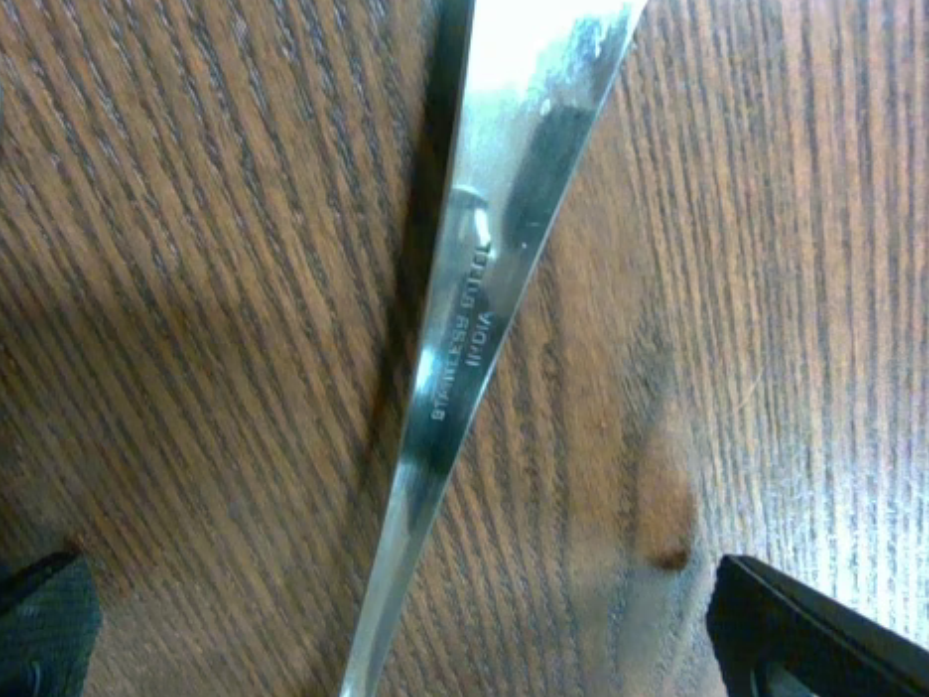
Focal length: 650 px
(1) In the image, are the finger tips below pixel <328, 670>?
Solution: No.
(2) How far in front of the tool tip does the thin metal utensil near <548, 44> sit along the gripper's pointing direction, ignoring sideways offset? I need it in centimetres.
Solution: ~0.6 cm.
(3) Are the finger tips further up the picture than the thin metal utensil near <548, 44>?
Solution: No.
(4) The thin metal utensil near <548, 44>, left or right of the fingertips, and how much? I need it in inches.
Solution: Right 0.7 in.
